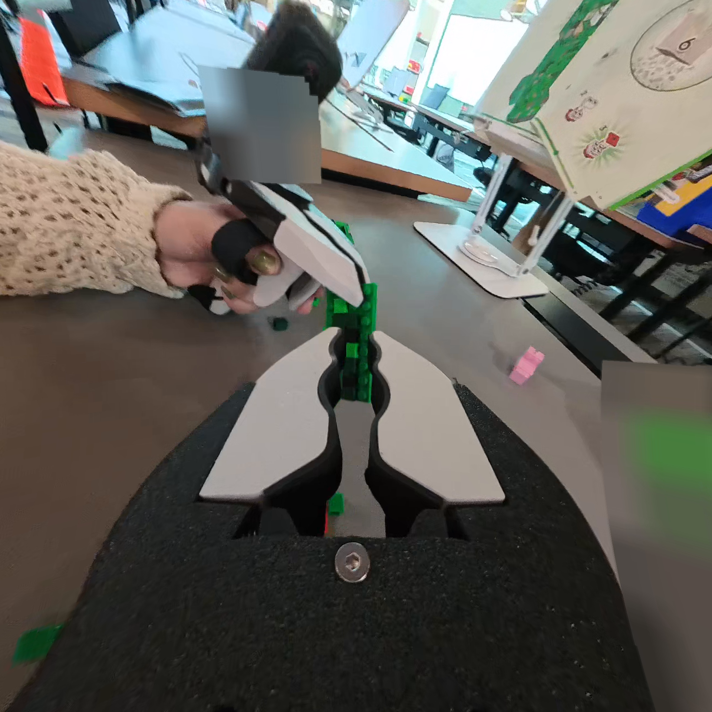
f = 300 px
Does pixel [12, 350] lie farther from the camera than pixel [9, 415]? Return a boolean.
true
Does pixel [198, 360] lie farther from the camera than pixel [317, 226]? Return a boolean.
true
Does pixel [583, 495] lie farther from the camera than pixel [297, 2]? Return a boolean.
true
Tell me the distance from the viewpoint to pixel [237, 281]. Measure in inches. Round it.
8 inches
how far is pixel [198, 360] from pixel [583, 495] in real life
Measure in inches. Round it.
12 inches
distance pixel [9, 415] and pixel [317, 226]
Measure in inches. Round it.
8 inches
Q: distance between pixel [12, 350] and pixel [237, 281]? Measure in inches. Round it.
5 inches
